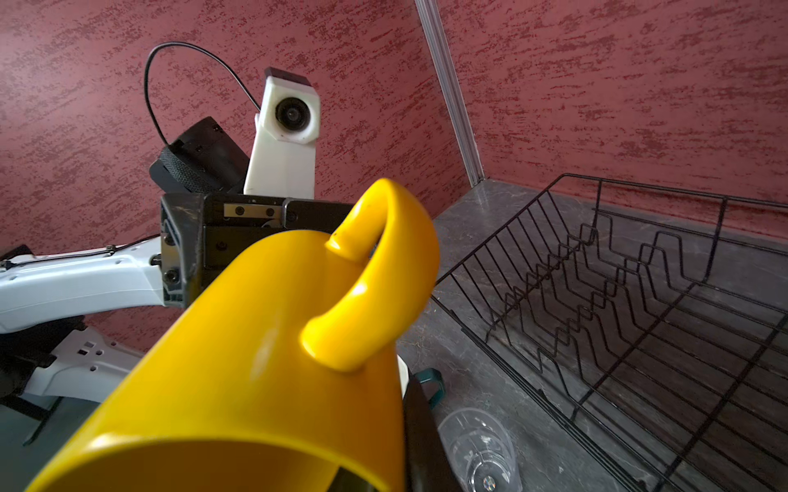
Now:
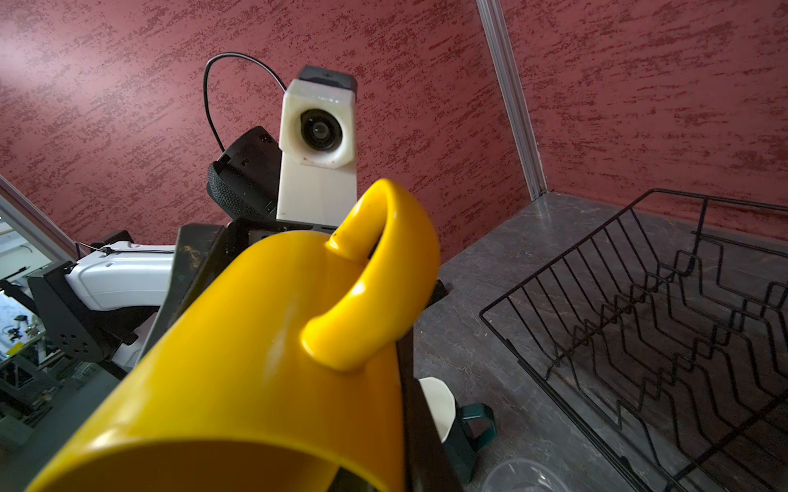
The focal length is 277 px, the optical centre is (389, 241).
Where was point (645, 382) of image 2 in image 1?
[558, 331]
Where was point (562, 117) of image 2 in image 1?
[493, 111]
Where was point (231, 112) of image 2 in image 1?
[158, 99]
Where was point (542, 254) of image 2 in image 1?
[481, 235]
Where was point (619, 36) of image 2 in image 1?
[535, 40]
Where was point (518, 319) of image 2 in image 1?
[461, 294]
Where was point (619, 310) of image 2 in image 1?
[540, 277]
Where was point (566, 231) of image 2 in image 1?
[500, 213]
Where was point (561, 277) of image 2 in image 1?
[495, 253]
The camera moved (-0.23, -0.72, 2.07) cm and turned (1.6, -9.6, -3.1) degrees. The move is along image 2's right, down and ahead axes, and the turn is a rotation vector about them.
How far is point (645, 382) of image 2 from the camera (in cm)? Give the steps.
Same point in image 1: (558, 331)
Lens distortion: small, but non-square pixels can throw off triangulation
Estimated depth ≈ 33.7 cm
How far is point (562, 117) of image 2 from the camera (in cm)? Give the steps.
Same point in image 1: (493, 111)
Lens distortion: small, but non-square pixels can throw off triangulation
Estimated depth ≈ 63.4 cm
